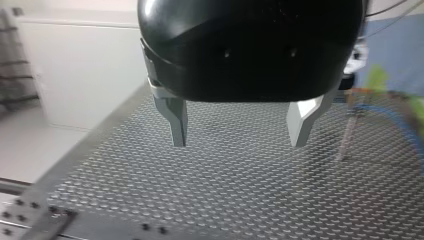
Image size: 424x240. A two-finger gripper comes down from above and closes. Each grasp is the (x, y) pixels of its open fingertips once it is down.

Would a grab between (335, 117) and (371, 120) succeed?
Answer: Yes

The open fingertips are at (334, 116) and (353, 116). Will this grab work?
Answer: No

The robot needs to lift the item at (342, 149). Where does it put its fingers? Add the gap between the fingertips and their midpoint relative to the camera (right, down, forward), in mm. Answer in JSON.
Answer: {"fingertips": [[343, 112], [362, 125]], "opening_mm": 54, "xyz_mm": [277, -21, 616]}

